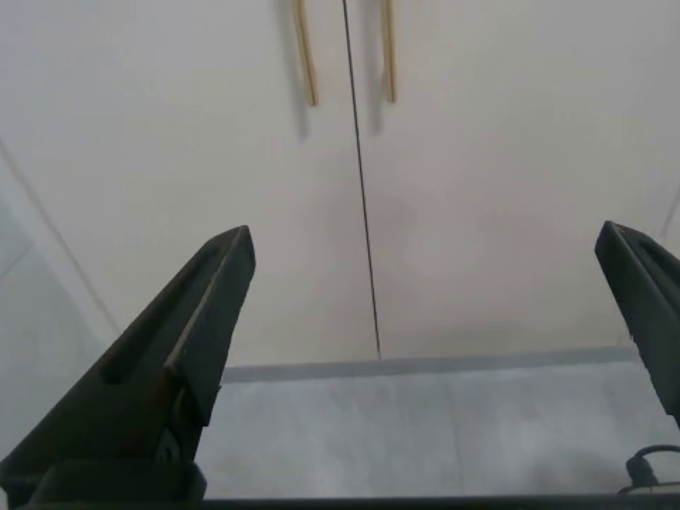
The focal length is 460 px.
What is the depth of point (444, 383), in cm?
87.2
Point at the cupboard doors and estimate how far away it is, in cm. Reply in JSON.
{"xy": [510, 128], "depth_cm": 52.5}
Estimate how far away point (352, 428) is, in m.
0.813
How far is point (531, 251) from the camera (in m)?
0.651
